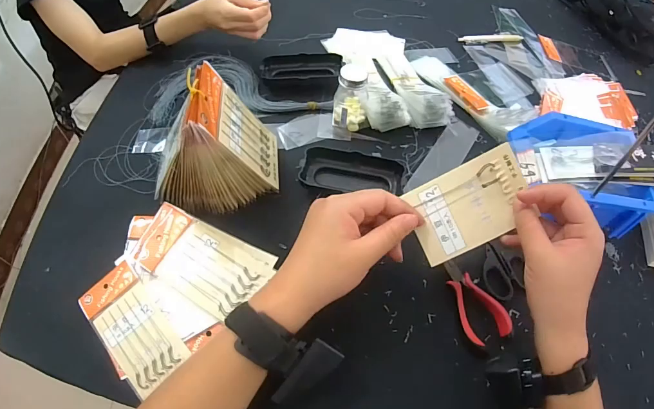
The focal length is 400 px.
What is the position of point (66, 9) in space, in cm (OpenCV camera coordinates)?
(-41.9, -33.0, 48.7)

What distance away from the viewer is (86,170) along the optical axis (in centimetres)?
43.8

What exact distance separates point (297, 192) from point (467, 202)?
7.12 inches

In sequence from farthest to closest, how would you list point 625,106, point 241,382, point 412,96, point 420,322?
point 625,106 → point 412,96 → point 420,322 → point 241,382

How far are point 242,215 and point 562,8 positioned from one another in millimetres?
818

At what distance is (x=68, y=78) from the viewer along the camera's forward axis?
0.701m

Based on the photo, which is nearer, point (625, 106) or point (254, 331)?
point (254, 331)

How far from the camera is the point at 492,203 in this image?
12.59 inches

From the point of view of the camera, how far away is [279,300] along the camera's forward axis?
0.955 feet

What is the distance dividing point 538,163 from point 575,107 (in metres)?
0.202

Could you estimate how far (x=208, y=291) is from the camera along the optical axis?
1.178ft

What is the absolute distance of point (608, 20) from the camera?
62.2 centimetres

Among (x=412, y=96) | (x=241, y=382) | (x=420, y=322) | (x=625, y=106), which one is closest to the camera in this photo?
(x=241, y=382)

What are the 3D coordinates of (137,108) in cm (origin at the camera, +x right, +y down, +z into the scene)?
(-25.6, -13.5, 48.8)

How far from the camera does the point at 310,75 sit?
0.503 meters

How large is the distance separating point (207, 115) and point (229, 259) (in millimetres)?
142

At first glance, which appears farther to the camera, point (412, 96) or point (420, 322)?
point (412, 96)

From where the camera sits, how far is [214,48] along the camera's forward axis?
1.804 feet

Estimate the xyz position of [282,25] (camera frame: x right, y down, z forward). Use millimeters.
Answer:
(-69, -289, 591)

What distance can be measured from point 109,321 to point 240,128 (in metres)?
0.230

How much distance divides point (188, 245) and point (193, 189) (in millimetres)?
56

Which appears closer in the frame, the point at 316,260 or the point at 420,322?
the point at 316,260

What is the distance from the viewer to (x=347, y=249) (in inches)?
11.97
